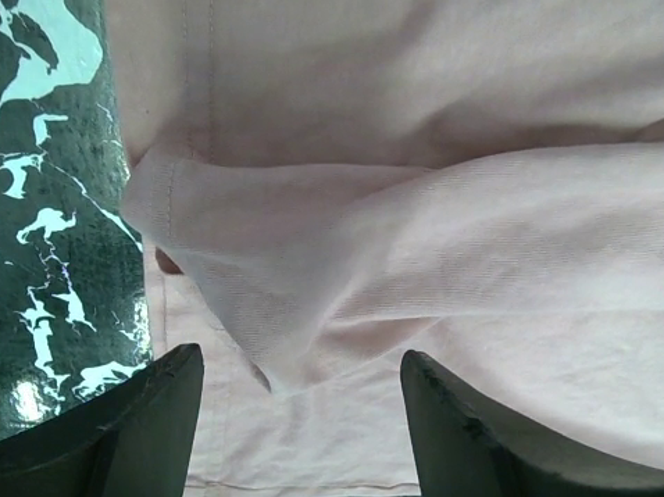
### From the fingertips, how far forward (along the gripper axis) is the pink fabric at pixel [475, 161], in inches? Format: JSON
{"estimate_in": 2}

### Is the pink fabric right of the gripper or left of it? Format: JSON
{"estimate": "right"}

